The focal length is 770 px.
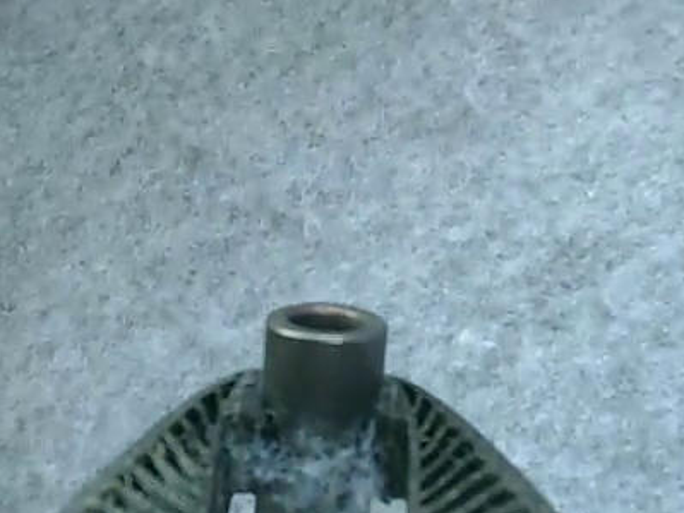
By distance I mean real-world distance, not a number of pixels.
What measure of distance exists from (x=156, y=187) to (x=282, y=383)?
0.15 metres

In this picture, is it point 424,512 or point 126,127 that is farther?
point 126,127

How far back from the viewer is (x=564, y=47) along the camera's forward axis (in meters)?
0.21

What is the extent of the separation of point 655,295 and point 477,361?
0.04 meters

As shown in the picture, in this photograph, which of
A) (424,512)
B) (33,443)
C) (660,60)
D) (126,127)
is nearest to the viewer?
(424,512)

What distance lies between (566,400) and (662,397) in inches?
0.78

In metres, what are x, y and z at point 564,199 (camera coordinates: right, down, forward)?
(0.055, -0.014, 0.189)

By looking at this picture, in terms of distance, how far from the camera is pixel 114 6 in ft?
0.93

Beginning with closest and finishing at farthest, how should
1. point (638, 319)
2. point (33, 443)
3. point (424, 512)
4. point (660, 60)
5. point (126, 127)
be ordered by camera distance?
point (424, 512) → point (638, 319) → point (660, 60) → point (33, 443) → point (126, 127)

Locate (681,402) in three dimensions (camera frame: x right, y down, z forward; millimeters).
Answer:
(71, 31, 161)

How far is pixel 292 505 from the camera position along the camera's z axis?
10.7cm

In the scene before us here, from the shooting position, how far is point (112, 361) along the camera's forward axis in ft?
0.72

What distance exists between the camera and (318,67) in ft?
0.77

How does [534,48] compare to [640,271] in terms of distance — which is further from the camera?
[534,48]

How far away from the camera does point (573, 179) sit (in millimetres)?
190

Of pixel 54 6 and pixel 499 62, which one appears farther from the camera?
pixel 54 6

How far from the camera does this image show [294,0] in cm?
25.1

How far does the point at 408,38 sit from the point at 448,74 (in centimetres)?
2.0

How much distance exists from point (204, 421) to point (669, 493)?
100mm

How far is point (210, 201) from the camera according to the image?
230mm

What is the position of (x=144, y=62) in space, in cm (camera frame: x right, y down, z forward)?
(-6.7, -6.6, 26.5)

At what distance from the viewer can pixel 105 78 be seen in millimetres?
269

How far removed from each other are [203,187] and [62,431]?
79 mm
